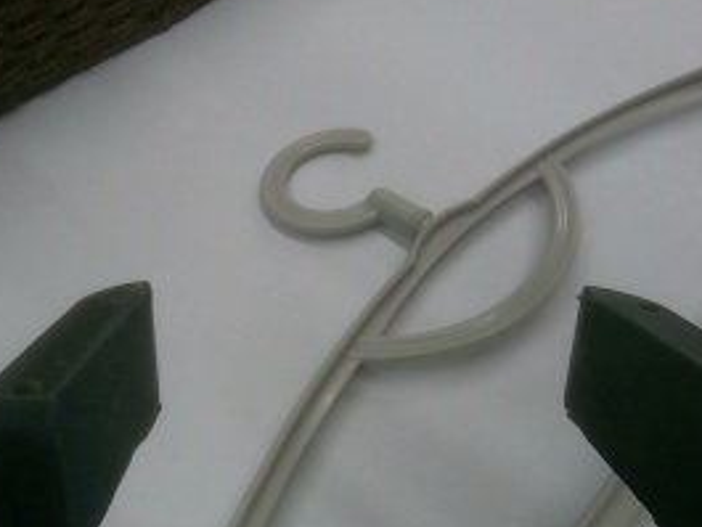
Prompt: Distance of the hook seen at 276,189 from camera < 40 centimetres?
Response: Yes.

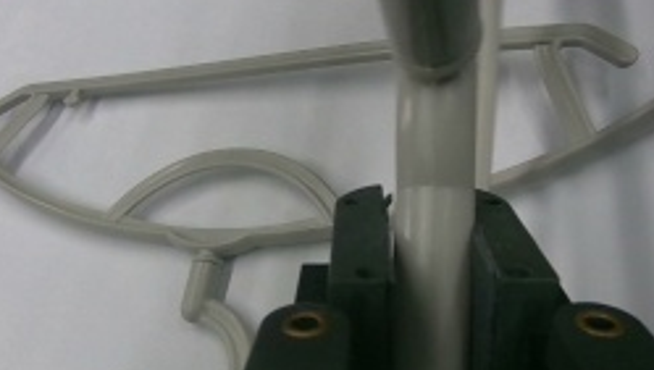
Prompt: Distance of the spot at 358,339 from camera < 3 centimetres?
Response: No.

